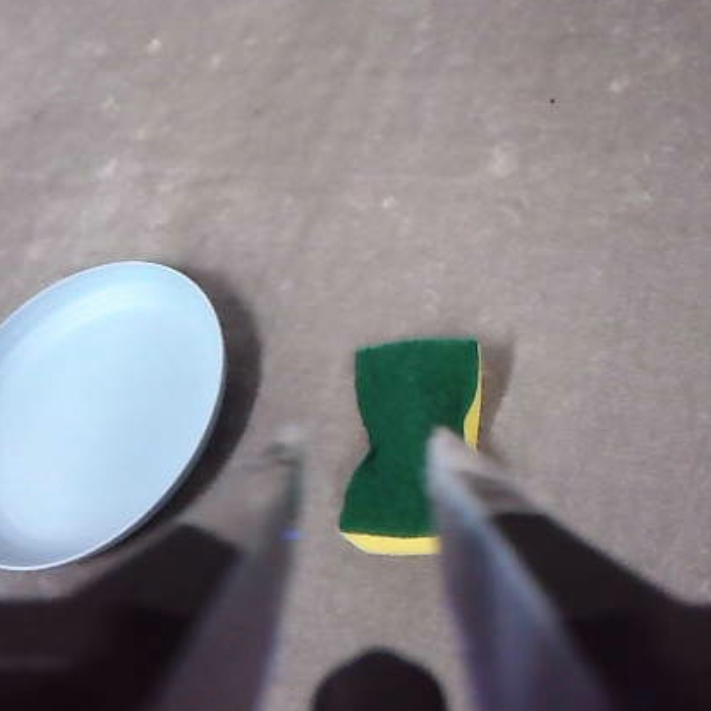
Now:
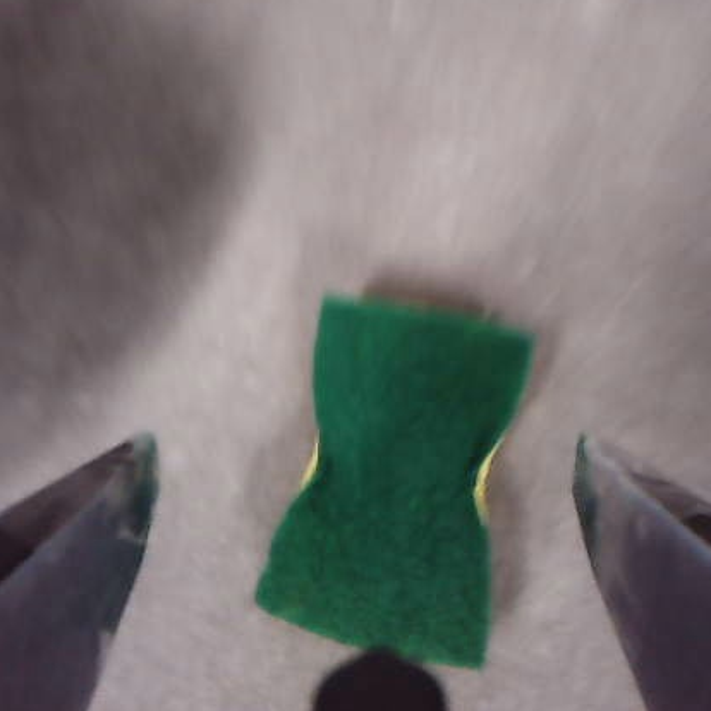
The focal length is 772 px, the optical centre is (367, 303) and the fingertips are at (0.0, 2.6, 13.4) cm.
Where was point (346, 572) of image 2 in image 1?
[389, 498]
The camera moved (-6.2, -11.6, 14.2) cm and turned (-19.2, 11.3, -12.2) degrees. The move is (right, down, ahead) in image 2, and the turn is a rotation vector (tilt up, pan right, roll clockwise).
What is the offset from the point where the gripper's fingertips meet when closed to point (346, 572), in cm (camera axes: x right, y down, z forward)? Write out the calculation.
In image 1: (389, 498)
Lens distortion: small
With the camera's turn undone = (389, 498) rotated by (19.2, -11.3, 12.2) degrees = (223, 221)
Shift in y = 221 - 572 = -351 px
Pixels from centre = 221 - 303 = -82 px
Depth = (focal length * move down - pixels from centre * move ahead) / shift = (772 * (-11.6) - (-82) * 14.2) / (-351) = (-8955.2 - (-1164.4)) / (-351) = -7790.8 / (-351) = 22.2 cm
Right of the camera = (x - centre x) * depth / focal length = (346 - 367) * 22.2 / 772 = -0.6 cm
Down from the camera = (y - centre y) * depth / focal length = (572 - 303) * 22.2 / 772 = 7.7 cm
Offset = (right, down, depth) - fingertips = (-0.6, 7.7, 22.2) - (0.0, 2.6, 13.4) = (-0.6, 5.1, 8.8) cm
If I closed now, would that point be between the fingertips? no
